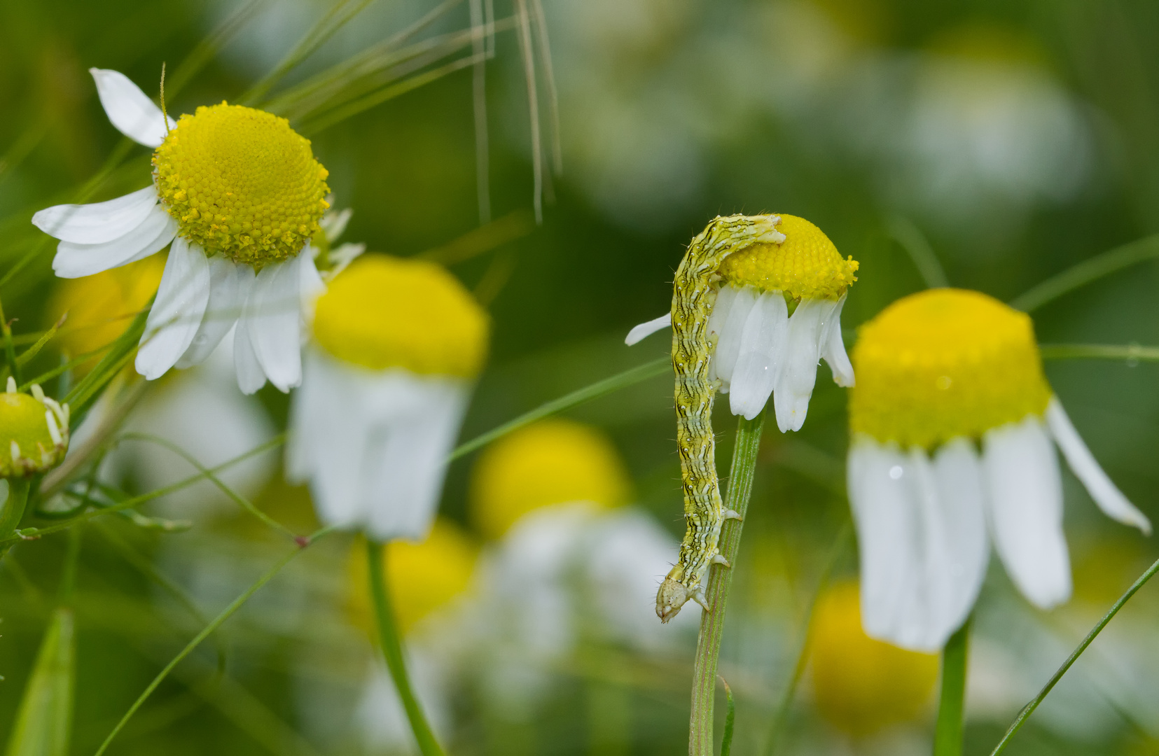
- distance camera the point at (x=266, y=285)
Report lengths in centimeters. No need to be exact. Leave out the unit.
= 8
